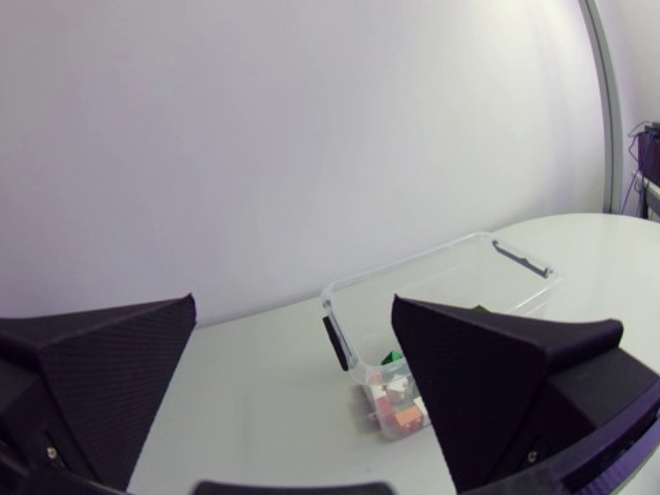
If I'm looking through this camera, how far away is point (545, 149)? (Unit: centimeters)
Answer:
83.0
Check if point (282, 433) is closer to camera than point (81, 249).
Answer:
yes
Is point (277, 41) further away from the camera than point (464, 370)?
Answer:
yes
